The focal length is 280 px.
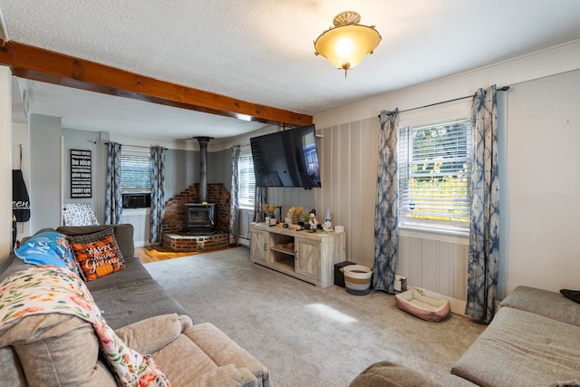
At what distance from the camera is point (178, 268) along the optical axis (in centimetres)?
437

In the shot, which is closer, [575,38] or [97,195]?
[575,38]

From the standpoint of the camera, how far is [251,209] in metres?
5.90

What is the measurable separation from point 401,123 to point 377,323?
218 cm

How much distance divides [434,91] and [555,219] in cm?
160

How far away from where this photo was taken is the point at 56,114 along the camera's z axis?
4.14 m

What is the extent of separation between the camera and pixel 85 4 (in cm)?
173

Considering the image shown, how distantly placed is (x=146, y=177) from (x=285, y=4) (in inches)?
217

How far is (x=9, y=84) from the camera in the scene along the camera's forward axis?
7.25 ft

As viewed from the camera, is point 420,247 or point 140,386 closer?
point 140,386

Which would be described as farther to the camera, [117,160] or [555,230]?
[117,160]

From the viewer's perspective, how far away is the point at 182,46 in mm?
2238

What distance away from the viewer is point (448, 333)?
243 centimetres

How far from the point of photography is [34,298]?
0.83 metres

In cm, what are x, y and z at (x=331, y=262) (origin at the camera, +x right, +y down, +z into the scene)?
(54, 90, 366)

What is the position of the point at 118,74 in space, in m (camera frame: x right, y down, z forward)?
(-1.60, -1.11, 2.62)

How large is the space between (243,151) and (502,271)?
4.77 m

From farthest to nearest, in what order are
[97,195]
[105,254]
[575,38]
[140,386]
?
[97,195] > [105,254] > [575,38] > [140,386]

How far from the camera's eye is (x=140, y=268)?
285 centimetres

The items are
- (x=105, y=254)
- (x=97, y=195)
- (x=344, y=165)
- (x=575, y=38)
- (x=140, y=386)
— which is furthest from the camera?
(x=97, y=195)

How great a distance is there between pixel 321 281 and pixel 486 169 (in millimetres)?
2156

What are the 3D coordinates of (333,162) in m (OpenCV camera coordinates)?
(0.63, -0.44, 4.04)

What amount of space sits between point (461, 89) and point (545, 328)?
2.15m
